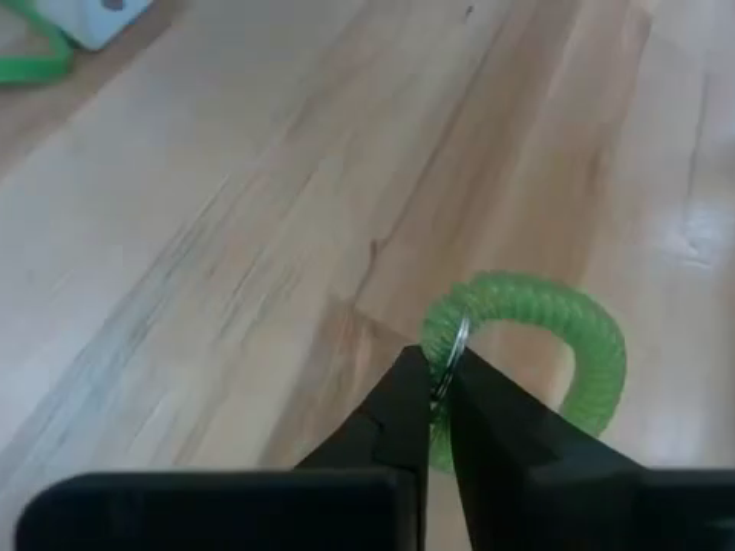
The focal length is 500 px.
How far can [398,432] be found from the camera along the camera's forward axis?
67mm

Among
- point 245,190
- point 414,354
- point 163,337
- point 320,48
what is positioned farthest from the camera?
point 320,48

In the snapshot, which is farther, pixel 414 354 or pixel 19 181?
pixel 19 181

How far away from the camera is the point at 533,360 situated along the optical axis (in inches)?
6.62

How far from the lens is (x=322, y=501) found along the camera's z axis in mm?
35

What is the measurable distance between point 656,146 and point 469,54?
107mm

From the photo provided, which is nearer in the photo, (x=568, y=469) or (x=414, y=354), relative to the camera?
(x=568, y=469)

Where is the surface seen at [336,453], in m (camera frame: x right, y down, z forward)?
(-0.004, 0.022, 0.062)

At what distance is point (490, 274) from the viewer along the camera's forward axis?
17.4 cm

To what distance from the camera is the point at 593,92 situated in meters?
0.23

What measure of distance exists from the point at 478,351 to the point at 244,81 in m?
0.12

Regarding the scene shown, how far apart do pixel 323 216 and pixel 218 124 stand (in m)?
0.04

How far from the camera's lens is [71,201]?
0.14 metres

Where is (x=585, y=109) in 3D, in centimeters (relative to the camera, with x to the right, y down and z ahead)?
(10.2, -7.8, 22.7)

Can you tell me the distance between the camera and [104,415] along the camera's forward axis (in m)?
0.12

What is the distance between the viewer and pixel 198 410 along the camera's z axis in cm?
12.8

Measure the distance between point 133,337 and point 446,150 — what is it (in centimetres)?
12.4
